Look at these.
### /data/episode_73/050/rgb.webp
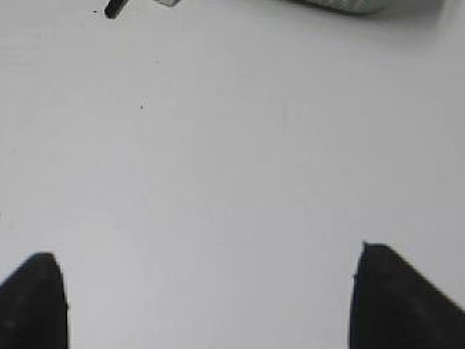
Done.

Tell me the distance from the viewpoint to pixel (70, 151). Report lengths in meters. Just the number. 0.421
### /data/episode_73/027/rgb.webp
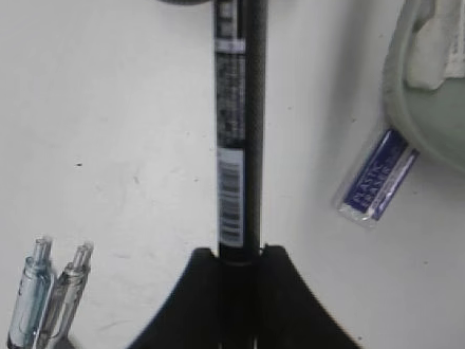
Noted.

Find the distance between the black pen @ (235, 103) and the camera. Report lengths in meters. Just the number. 0.095
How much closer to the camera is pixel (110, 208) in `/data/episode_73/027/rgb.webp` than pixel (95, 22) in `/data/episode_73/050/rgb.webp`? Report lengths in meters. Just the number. 0.219
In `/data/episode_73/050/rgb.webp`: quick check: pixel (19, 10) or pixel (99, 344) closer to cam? pixel (99, 344)
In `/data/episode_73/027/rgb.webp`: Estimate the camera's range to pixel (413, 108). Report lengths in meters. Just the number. 0.254
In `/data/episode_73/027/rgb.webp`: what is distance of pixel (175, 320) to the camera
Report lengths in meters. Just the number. 0.086
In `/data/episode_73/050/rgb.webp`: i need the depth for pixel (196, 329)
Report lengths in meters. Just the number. 0.357
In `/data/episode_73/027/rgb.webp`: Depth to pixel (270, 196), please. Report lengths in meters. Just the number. 0.268
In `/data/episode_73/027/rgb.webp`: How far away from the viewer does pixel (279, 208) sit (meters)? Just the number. 0.269
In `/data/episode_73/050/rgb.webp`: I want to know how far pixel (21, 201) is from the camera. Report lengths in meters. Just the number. 0.398
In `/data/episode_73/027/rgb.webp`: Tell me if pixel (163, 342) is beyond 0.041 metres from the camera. Yes.
